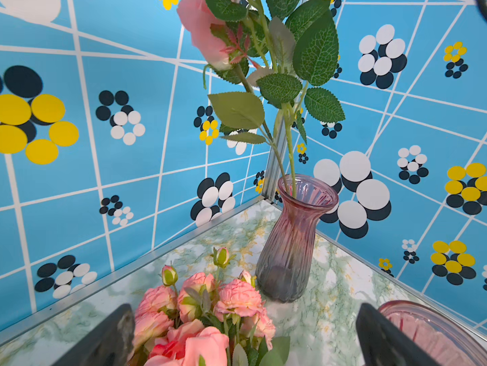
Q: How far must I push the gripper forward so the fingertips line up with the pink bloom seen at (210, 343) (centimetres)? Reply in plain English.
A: The gripper's remaining advance to be level with the pink bloom seen at (210, 343) is 10.1 centimetres.
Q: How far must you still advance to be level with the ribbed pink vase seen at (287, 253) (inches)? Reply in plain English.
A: The fingertips would draw level with the ribbed pink vase seen at (287, 253) after a forward move of 9.6 inches.
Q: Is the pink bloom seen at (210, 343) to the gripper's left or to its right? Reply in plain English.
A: Aligning the TCP with the pink bloom seen at (210, 343) requires a shift to the left.
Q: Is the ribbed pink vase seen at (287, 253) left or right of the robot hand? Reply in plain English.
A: The side of the gripper that the ribbed pink vase seen at (287, 253) is on is the right.
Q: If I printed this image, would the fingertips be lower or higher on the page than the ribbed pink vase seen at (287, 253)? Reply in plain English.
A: The fingertips are lower in the image.
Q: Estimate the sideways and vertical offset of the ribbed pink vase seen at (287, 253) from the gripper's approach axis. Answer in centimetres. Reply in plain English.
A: To center the ribbed pink vase seen at (287, 253) on the tool axis, the gripper moves 8.2 centimetres to the right and 18.8 centimetres down.
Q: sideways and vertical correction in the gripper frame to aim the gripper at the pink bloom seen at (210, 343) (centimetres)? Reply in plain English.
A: To line the gripper up with the pink bloom seen at (210, 343) in its own frame, it should move 3.6 centimetres to the left and 19.1 centimetres down.
